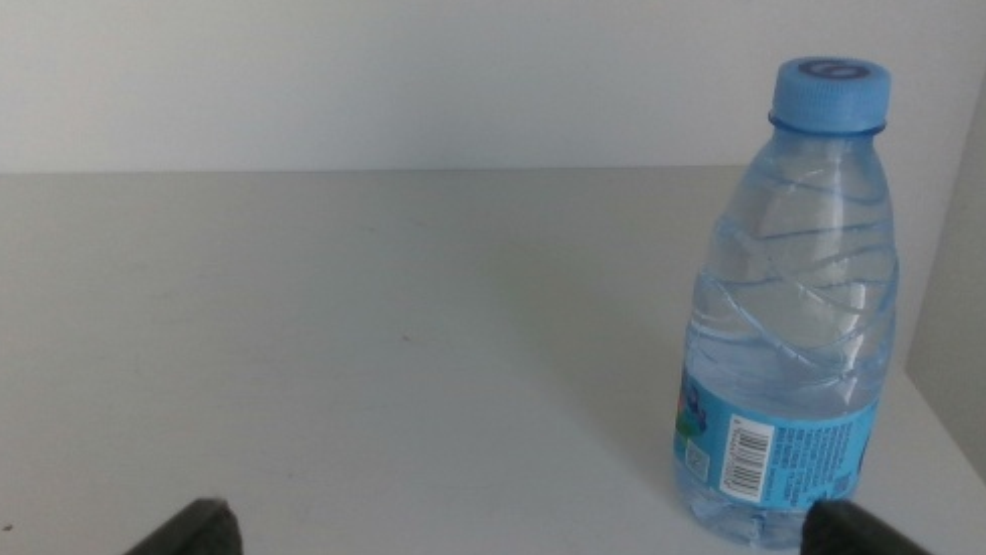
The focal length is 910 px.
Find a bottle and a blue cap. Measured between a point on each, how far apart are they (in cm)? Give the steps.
Bottle: pixel (795, 283), depth ≈ 27.0 cm
Blue cap: pixel (831, 87), depth ≈ 24.6 cm
Gap across the image ≈ 5.2 cm
Depth gap = 27.0 - 24.6 = 2.4 cm
Distance = √(gap across the image² + depth gap²) = √(5.2² + 2.4²) = 5.7 cm
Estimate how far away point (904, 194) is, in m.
0.64
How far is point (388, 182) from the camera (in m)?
0.63
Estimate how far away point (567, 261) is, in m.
0.52
